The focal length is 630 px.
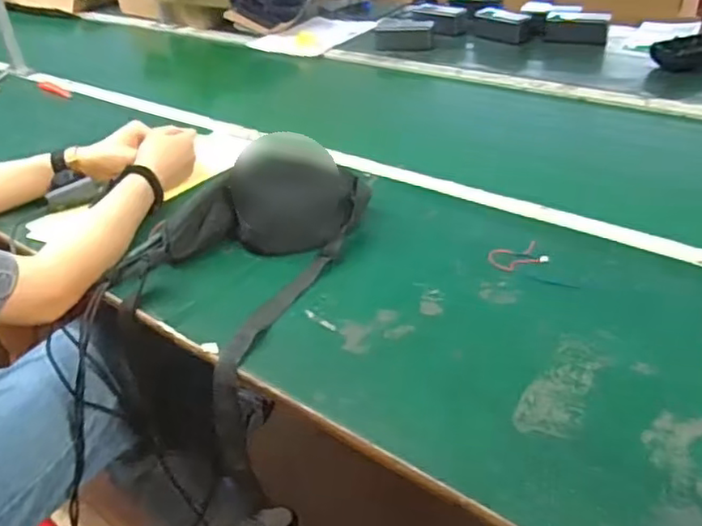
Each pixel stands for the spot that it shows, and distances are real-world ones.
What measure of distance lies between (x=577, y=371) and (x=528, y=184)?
1027 millimetres

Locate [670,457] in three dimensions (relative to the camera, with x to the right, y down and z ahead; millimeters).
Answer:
(249, 152, 490)

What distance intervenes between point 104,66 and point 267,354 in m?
1.818

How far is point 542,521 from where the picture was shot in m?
0.468

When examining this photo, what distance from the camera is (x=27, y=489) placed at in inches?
29.73

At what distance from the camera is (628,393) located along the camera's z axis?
553 mm

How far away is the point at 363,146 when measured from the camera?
1.620m

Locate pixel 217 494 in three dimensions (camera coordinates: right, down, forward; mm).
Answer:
(-245, 424, 1149)

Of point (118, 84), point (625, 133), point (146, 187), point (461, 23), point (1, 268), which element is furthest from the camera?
point (118, 84)

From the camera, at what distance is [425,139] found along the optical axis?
1.545 meters

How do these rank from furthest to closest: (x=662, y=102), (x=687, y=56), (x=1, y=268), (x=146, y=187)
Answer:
(x=687, y=56)
(x=662, y=102)
(x=146, y=187)
(x=1, y=268)

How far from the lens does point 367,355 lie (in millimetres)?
625

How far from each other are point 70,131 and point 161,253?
73.9 cm

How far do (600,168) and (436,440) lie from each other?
110.2cm

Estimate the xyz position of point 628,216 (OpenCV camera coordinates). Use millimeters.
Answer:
(650, -109, 1471)

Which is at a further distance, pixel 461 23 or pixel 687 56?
pixel 461 23

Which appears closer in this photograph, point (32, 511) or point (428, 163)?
point (32, 511)

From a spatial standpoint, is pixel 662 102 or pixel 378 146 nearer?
pixel 662 102

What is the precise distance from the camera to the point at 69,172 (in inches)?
36.16

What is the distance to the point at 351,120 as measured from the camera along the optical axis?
1.591 meters

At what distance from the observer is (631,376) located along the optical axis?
22.47 inches

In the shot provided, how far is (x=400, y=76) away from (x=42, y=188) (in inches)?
33.17

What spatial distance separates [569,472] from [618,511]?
4.2 centimetres
